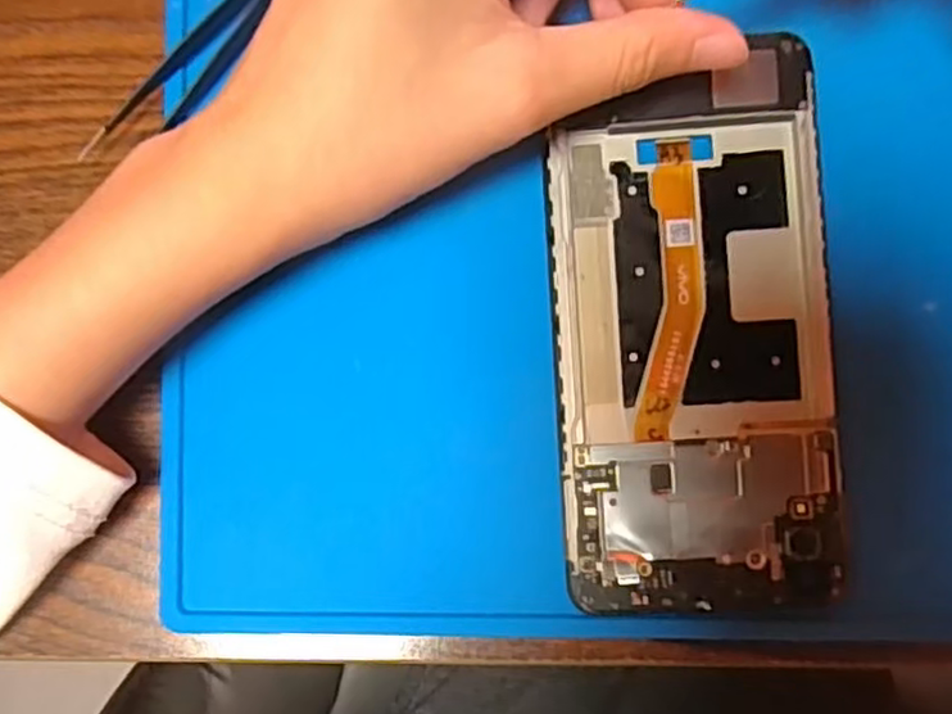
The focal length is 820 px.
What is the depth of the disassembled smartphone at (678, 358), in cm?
21.6
